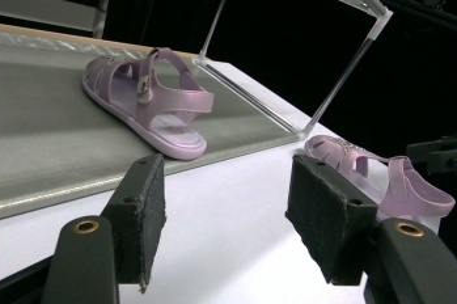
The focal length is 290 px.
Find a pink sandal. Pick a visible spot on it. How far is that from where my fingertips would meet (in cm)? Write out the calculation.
Where the fingertips would meet: at (227, 176), depth: about 11.4 cm
Pink sandal: at (159, 109), depth: about 24.0 cm
Ahead = object depth - fingertip depth = 24.0 - 11.4 = 12.6 cm
Right of the fingertips: about -4.6 cm
Down from the fingertips: about -4.8 cm
Distance = sqrt(ahead^2 + right^2 + down^2) = sqrt(12.6^2 + (-4.6)^2 + (-4.8)^2) = 14.2 cm
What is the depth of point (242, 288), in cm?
18.5
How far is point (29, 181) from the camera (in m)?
0.182
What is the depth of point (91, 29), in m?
1.797
